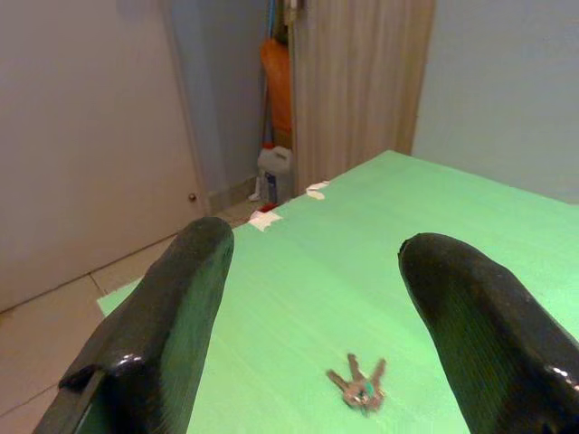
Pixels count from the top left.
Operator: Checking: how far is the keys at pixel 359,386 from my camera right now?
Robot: I'd estimate 318 millimetres.
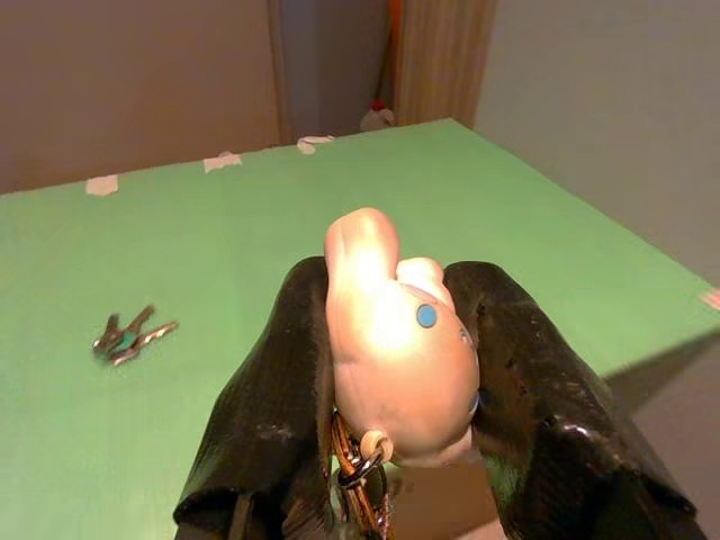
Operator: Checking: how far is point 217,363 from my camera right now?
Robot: I'd estimate 308 millimetres.
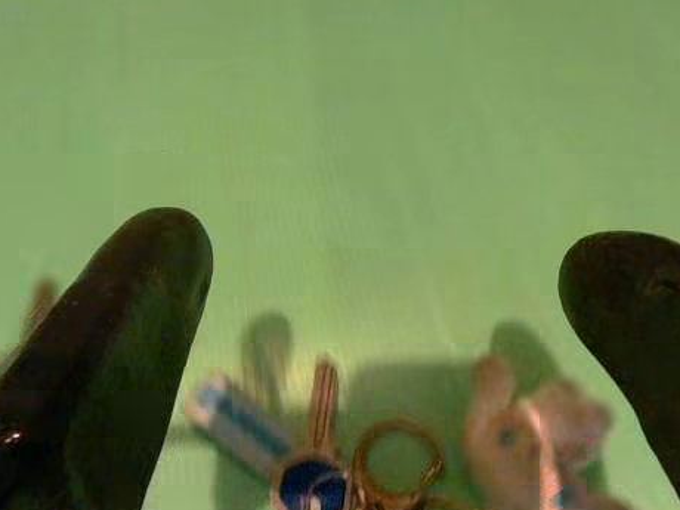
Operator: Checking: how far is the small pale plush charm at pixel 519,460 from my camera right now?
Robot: I'd estimate 141 millimetres.
